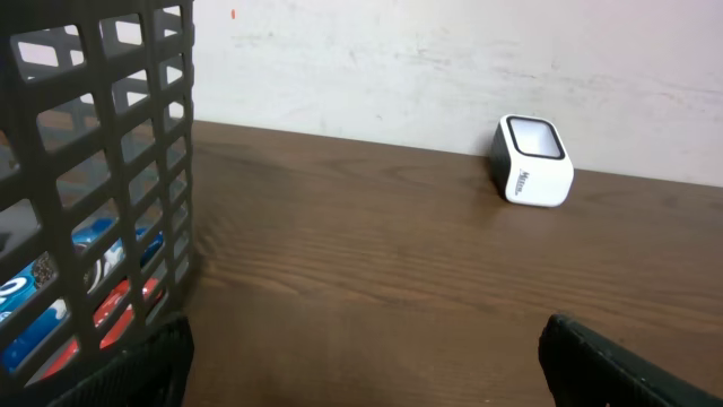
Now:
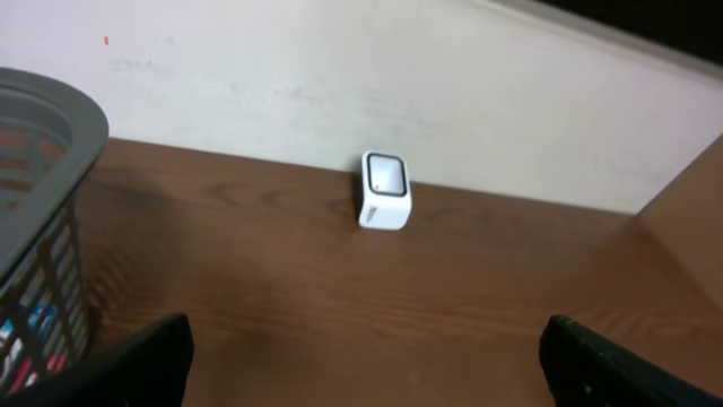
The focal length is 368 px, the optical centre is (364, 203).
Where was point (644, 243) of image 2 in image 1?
out of view
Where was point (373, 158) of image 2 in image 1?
[514, 121]
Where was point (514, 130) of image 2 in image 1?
[698, 83]
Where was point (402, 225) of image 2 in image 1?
[562, 200]
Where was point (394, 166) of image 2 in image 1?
[543, 130]
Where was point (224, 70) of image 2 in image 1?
[342, 35]
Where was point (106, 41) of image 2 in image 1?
[233, 14]
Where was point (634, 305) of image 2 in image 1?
out of view
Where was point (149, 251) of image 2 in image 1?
[263, 209]
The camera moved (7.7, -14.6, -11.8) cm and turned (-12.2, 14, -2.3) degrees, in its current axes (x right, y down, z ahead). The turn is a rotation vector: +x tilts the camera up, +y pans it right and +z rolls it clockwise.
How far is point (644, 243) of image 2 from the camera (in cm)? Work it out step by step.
In image 1: out of view, so can't triangulate
Estimated depth ≈ 92.1 cm
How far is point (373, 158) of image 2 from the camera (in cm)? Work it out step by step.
In image 1: (514, 121)
Lens distortion: small
With the camera's turn undone = (514, 121) rotated by (12.2, -14, 2.3) degrees = (428, 47)
Parallax in y = 47 − 158 = -111 px
Pixels from centre = 47 − 203 = -156 px
Depth = (focal length × move down − pixels from centre × move ahead) / parallax = (368 × (-14.6) − (-156) × (-11.8)) / (-111) = (-5372.8 − 1840.8) / (-111) = -7213.6 / (-111) = 65.0 cm
